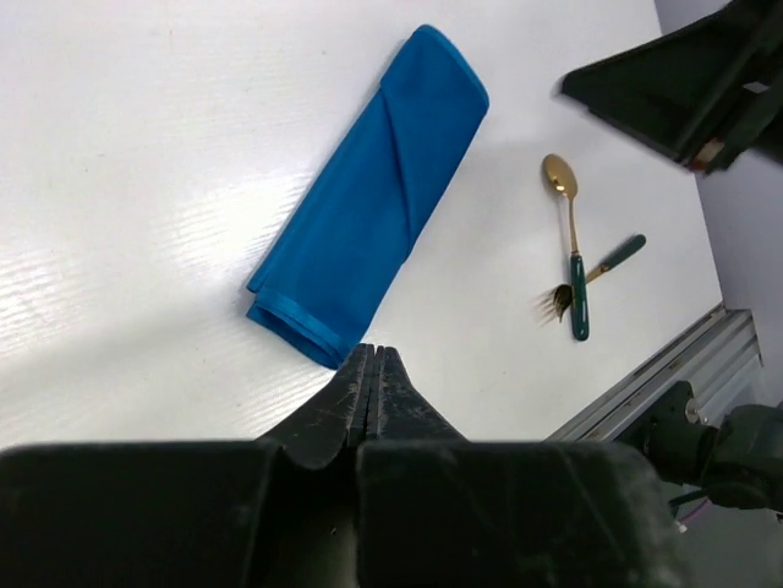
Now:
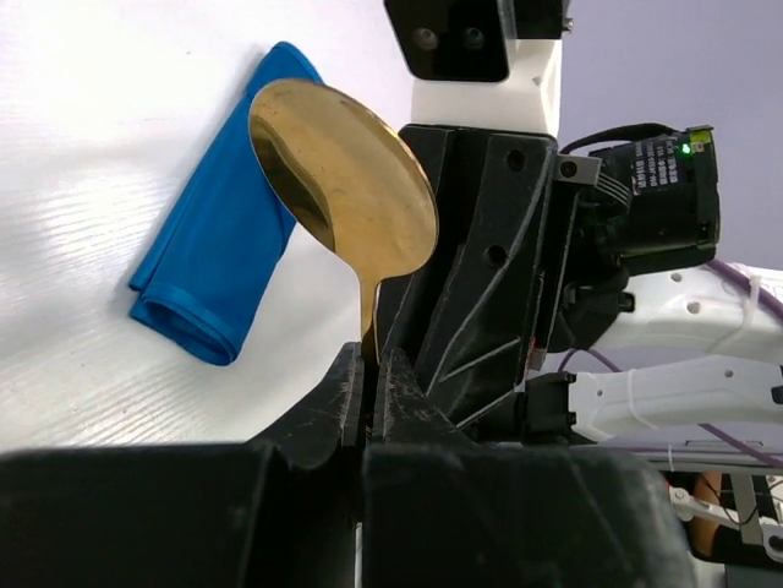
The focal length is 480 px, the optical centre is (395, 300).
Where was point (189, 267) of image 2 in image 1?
[297, 274]
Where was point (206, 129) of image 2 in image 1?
[337, 128]
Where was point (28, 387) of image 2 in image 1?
[157, 378]
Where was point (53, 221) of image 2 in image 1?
[186, 228]
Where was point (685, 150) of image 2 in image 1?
moved
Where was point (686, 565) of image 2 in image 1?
on the gripper
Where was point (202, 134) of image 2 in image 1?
[333, 134]
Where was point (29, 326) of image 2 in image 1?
[161, 324]
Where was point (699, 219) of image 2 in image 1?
moved
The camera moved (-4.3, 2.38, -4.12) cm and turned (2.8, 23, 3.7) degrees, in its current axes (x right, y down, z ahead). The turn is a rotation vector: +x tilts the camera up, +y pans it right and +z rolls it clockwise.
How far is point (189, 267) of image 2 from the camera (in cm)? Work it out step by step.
In image 1: (297, 274)
Lens distortion: small
Corrected for the turn = (297, 274) rotated by (-2.8, -23, -3.7) degrees = (64, 310)
Disparity in x = 64 - 189 = -125 px
Pixels from centre = 64 - 395 = -331 px
Depth = (focal length * move right - pixels from centre * move ahead) / disparity = (480 * (-4.3) - (-331) * (-4.12)) / (-125) = (-2064 - 1363.72) / (-125) = -3427.72 / (-125) = 27.4 cm
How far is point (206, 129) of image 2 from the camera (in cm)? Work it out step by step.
In image 1: (337, 128)
Lens distortion: small
Corrected for the turn = (337, 128) rotated by (-2.8, -23, -3.7) degrees = (110, 142)
Disparity in x = 110 - 206 = -96 px
Pixels from centre = 110 - 395 = -285 px
Depth = (focal length * move right - pixels from centre * move ahead) / disparity = (480 * (-4.3) - (-285) * (-4.12)) / (-96) = (-2064 - 1174.2) / (-96) = -3238.2 / (-96) = 33.7 cm
